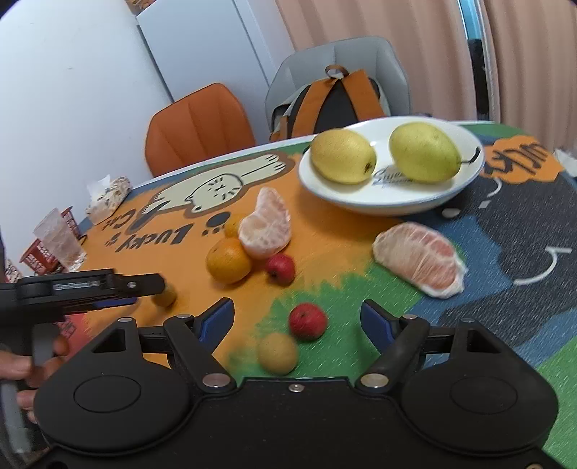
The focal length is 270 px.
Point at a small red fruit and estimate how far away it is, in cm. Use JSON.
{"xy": [308, 320], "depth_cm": 17.2}
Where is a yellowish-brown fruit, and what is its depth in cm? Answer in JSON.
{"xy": [277, 354], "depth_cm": 15.8}
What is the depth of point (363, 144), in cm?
26.1
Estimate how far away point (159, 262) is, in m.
0.324
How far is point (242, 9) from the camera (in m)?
0.761
